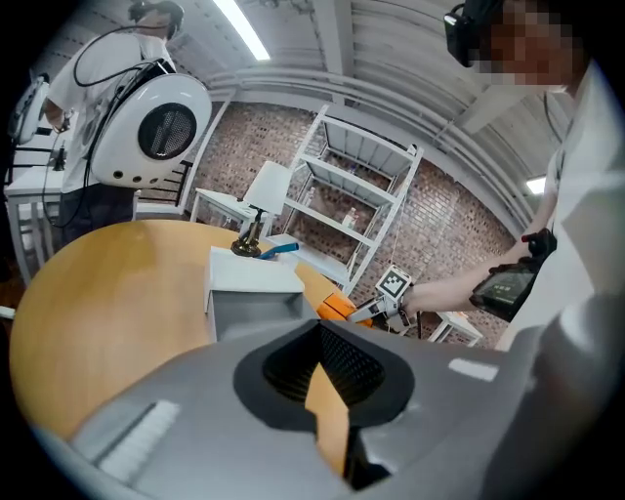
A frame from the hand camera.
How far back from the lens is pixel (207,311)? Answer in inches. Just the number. 10.7
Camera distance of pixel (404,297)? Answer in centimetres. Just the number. 32.1
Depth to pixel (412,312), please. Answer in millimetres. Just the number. 312
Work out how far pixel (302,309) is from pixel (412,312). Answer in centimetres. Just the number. 28.7
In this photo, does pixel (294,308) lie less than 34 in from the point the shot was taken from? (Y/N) Y
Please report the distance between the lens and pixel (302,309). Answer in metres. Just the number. 0.384
